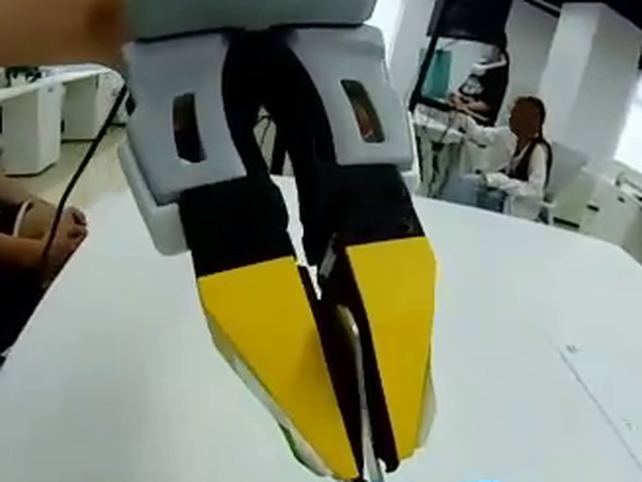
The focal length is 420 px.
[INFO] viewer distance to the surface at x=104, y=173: 284 cm.
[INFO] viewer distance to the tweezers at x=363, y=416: 8 cm.
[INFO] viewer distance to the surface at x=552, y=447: 28 cm.
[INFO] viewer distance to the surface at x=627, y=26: 299 cm.
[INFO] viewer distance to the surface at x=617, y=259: 83 cm.
